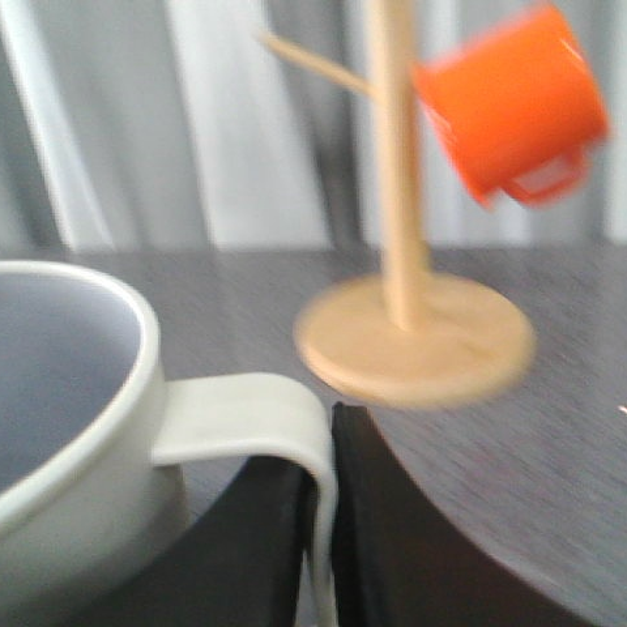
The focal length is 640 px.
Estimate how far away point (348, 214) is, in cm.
52.4
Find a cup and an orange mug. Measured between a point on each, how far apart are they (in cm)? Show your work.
Cup: at (50, 434), depth ≈ 12.5 cm
Orange mug: at (514, 103), depth ≈ 28.3 cm
Difference across the image ≈ 17.7 cm
Depth difference = 28.3 − 12.5 = 15.8 cm
Total distance = √(difference across the image² + depth difference²) = √(17.7² + 15.8²) = 23.7 cm
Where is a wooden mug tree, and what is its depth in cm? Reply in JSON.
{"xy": [409, 336], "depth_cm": 35.9}
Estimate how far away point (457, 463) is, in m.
0.282
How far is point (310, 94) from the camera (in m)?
0.491
